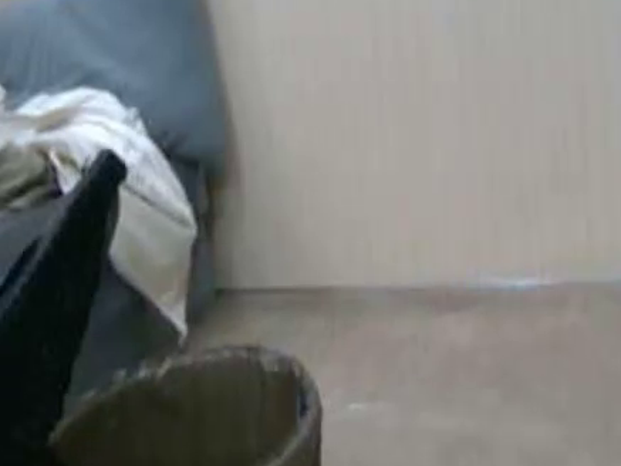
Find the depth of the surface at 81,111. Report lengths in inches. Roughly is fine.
The camera is 58 in from the surface at 81,111.

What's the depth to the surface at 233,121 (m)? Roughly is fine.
It's roughly 1.60 m from the lens.

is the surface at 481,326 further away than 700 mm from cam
yes

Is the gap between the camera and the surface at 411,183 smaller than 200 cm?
yes

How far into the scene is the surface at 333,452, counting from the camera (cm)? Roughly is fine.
Close to 104 cm.

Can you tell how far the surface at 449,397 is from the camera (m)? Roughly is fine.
About 1.10 m from the camera.

